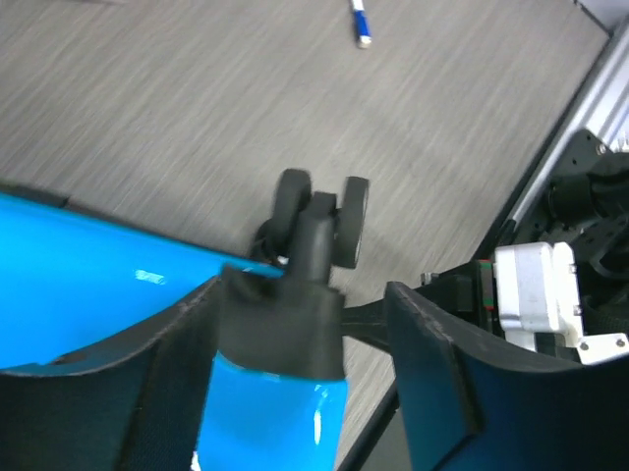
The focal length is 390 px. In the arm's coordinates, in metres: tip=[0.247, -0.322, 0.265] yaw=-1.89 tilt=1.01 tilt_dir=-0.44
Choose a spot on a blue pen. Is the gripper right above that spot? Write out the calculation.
Blue pen: pixel (364, 33)
Spot straight below the gripper: (290, 284)
Offset right in the picture ≈ 0.106 m
Offset up in the picture ≈ 0.274 m
Picture right, in the arm's axes = (cos(yaw), sin(yaw)) = (cos(-1.89), sin(-1.89)) = (-0.314, -0.949)
Picture up, in the arm's axes = (-sin(yaw), cos(yaw)) = (0.949, -0.314)
Move = offset right · picture right + offset up · picture up = 0.106 · (-0.314, -0.949) + 0.274 · (0.949, -0.314) = (0.227, -0.187) m
Goal = tip + move = (0.247, -0.322) + (0.227, -0.187) = (0.474, -0.509) m
Length of the move = √(0.227² + (-0.187)²) = 0.294 m
Lined up (within 0.02 m)? 0.294 ≥ 0.02, so no
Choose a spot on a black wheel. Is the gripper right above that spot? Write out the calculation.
Black wheel: pixel (352, 211)
Spot straight below the gripper: (290, 284)
Offset right in the picture ≈ 0.037 m
Offset up in the picture ≈ 0.042 m
Picture right, in the arm's axes = (cos(yaw), sin(yaw)) = (cos(-1.89), sin(-1.89)) = (-0.314, -0.949)
Picture up, in the arm's axes = (-sin(yaw), cos(yaw)) = (0.949, -0.314)
Move = offset right · picture right + offset up · picture up = 0.037 · (-0.314, -0.949) + 0.042 · (0.949, -0.314) = (0.028, -0.048) m
Goal = tip + move = (0.247, -0.322) + (0.028, -0.048) = (0.275, -0.370) m
Length of the move = √(0.028² + (-0.048)²) = 0.056 m
Lined up (within 0.02 m)? 0.056 ≥ 0.02, so no
